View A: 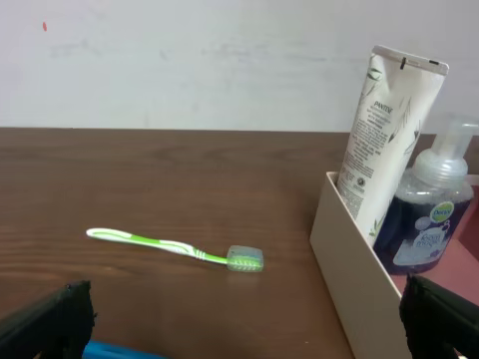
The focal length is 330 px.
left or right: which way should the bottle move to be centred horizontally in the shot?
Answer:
left
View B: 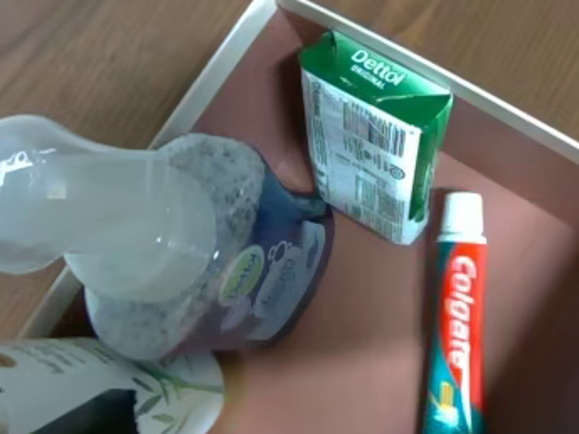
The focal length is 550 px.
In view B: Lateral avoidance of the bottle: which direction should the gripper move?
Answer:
right
